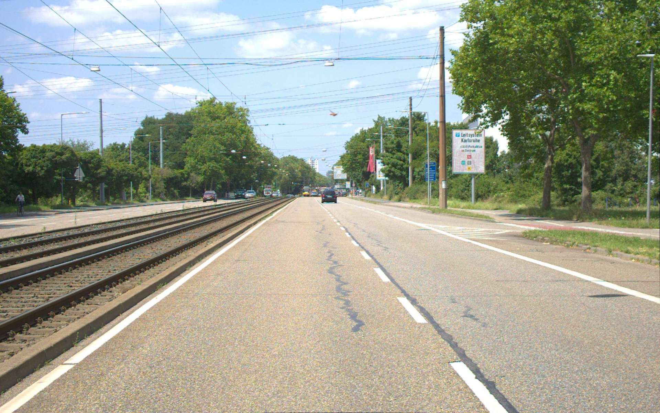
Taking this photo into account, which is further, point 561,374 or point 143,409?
point 561,374

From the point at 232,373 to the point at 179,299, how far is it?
20.1 ft

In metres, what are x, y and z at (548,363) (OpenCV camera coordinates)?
(1.96, 1.42, 10.46)

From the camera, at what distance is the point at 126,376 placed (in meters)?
9.37

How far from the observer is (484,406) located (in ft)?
27.5

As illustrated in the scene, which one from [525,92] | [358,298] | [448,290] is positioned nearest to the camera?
[358,298]

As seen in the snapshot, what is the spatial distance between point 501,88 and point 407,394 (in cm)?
5169

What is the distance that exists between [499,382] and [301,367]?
5.58 feet

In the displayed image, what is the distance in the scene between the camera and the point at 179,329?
12.5 m

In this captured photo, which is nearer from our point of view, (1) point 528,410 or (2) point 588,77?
(1) point 528,410

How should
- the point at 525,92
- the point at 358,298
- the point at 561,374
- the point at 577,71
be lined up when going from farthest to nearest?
the point at 525,92, the point at 577,71, the point at 358,298, the point at 561,374

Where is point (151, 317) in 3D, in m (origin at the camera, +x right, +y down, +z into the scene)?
(-2.05, 1.33, 13.74)

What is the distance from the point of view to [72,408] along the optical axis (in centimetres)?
817

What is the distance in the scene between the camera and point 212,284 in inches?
725

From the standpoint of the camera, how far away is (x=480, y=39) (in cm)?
5673

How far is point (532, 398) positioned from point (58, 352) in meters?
4.05

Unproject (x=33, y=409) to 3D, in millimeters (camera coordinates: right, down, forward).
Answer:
(-1994, 1391, 7968)

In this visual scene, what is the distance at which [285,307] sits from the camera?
1499 cm

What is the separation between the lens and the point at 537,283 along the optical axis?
19.0 metres

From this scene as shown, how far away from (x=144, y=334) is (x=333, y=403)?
425cm

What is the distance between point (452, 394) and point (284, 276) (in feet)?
37.7

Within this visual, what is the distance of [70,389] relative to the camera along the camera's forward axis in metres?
8.71

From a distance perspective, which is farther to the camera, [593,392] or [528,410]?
[593,392]
